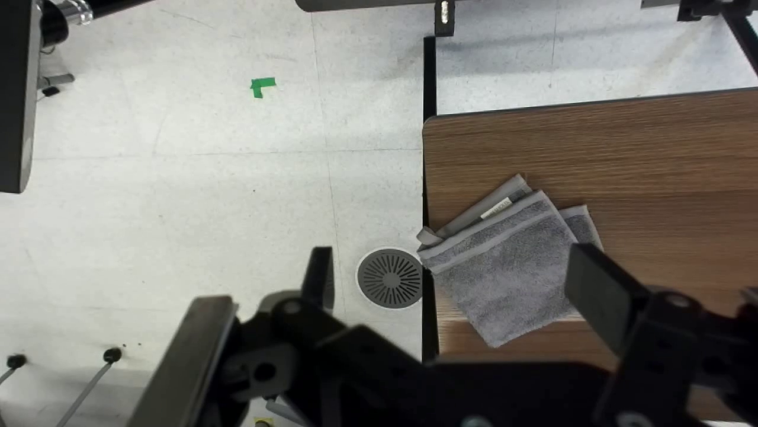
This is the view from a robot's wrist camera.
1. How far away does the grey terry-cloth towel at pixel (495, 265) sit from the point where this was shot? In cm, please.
~56.7 centimeters.
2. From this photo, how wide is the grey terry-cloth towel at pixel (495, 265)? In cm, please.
~18.0 centimeters.
